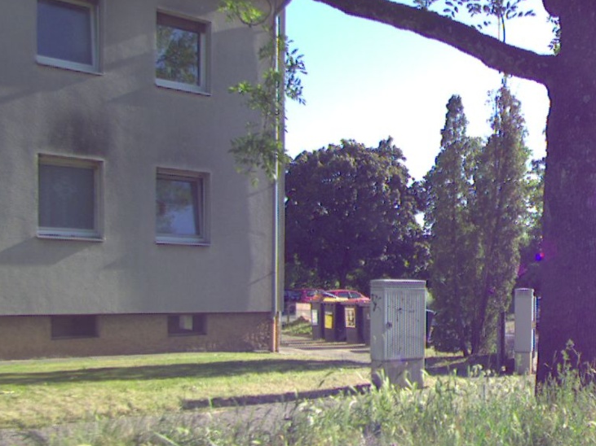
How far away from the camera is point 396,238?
57.1 m

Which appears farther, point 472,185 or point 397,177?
point 397,177

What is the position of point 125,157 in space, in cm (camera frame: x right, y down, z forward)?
(-294, -107, 1527)

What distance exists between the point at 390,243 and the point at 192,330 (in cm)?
4237

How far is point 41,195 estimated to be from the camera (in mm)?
14835

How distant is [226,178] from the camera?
16.3m

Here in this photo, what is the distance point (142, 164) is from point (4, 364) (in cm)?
426

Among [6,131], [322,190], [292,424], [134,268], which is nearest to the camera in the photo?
[292,424]

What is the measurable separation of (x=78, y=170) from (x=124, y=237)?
1.31 m

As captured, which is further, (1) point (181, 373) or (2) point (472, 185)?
(2) point (472, 185)

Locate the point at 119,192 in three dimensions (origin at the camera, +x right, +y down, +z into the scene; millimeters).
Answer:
(-3032, -473, 15176)

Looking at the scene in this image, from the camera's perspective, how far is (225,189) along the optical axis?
640 inches

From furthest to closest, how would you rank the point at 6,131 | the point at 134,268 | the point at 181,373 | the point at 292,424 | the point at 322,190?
the point at 322,190 > the point at 134,268 > the point at 6,131 > the point at 181,373 > the point at 292,424

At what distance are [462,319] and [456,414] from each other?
32.9ft

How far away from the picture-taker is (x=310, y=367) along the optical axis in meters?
12.6

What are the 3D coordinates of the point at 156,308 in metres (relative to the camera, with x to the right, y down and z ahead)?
(-2.50, 1.53, 15.39)

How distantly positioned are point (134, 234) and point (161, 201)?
97cm

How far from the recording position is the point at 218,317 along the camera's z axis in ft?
52.8

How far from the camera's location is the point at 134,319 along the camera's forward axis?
15.2m

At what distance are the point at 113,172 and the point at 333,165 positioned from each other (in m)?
41.2

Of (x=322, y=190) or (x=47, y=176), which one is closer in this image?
(x=47, y=176)

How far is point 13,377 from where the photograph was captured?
35.6 ft

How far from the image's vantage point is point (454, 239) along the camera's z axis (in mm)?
15624
